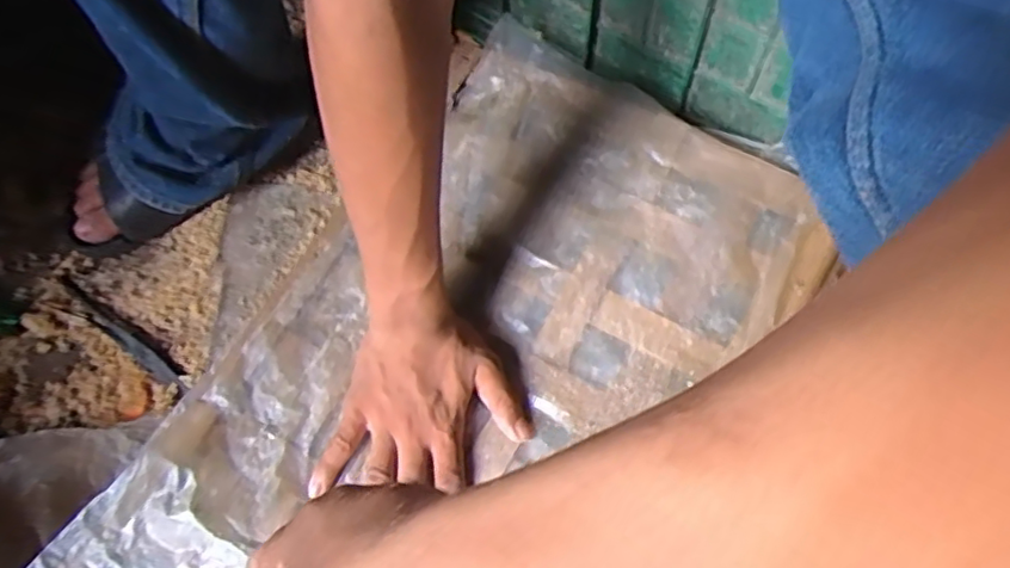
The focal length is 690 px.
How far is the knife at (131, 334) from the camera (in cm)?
60.1
